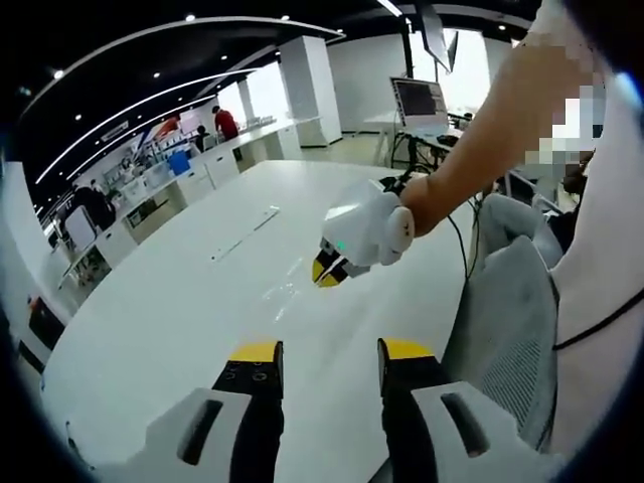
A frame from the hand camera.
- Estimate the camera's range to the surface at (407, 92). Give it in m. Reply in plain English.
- Seen from the camera, the surface at (407, 92) lies at a depth of 0.684 m.
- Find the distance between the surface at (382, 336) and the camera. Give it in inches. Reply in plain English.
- The camera is separated from the surface at (382, 336) by 12.3 in.
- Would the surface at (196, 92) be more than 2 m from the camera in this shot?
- Yep.
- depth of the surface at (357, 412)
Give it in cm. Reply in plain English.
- Relative to the camera, the surface at (357, 412) sits at a depth of 22.5 cm.
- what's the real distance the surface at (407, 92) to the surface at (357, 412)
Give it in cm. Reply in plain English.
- The estimated distance from the surface at (357, 412) to the surface at (407, 92) is 101.9 cm.
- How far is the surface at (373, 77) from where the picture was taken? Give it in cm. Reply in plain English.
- From where the picture was taken, the surface at (373, 77) is about 360.0 cm away.
